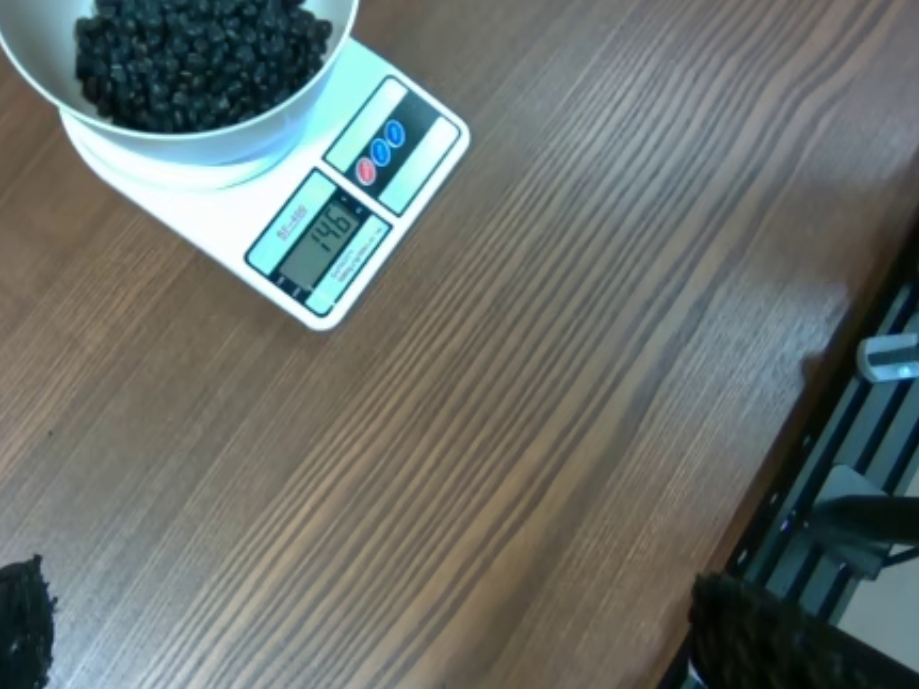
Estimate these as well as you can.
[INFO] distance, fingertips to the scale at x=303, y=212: 0.31m
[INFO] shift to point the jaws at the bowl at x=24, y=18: left: 0.17m; up: 0.07m
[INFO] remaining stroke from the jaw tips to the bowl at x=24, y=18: 0.29m
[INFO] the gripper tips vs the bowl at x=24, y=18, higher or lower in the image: lower
